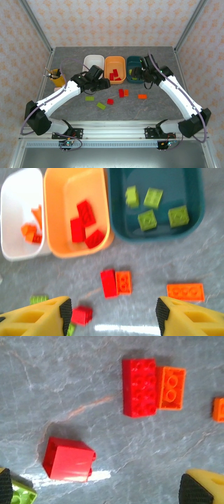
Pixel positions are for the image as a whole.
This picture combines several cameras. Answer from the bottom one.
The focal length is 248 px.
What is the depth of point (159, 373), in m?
0.277
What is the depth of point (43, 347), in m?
0.242
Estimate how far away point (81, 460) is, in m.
0.234
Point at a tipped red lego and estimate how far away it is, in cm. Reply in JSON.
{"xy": [68, 459], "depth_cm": 22.8}
